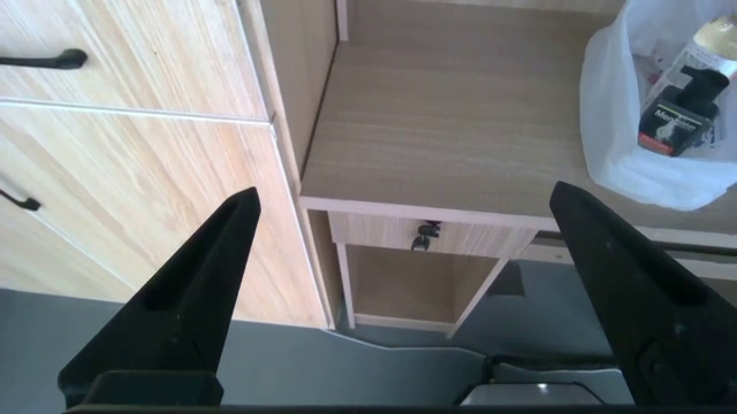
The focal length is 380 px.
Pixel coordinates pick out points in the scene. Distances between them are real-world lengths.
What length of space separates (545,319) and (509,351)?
0.148 meters

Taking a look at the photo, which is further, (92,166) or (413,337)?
(413,337)

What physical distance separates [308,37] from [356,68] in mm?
146

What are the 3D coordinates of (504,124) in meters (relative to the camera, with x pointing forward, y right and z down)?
(0.526, 0.195, -0.125)

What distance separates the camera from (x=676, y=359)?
0.252 feet

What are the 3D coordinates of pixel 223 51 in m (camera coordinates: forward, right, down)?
(0.310, -0.113, -0.134)

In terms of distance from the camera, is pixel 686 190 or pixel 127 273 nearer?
pixel 686 190

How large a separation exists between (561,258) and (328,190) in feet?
1.176

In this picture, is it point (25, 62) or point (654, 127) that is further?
point (654, 127)

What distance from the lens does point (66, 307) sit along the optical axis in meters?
1.126

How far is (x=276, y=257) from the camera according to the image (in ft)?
2.086

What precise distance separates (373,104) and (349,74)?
2.91 inches

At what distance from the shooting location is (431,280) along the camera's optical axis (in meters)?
1.009

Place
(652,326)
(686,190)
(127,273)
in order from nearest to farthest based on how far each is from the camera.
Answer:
1. (652,326)
2. (686,190)
3. (127,273)

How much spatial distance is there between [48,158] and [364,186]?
0.386 meters

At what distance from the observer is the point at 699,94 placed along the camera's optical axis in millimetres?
399

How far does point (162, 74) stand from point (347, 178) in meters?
0.222

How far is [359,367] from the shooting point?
1008 mm

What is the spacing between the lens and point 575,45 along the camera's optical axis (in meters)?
0.630

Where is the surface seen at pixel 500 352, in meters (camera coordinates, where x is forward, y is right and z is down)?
(1.028, 0.368, 0.369)

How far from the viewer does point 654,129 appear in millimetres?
442

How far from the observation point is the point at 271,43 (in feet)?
1.058

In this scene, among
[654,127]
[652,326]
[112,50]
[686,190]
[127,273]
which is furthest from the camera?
[127,273]
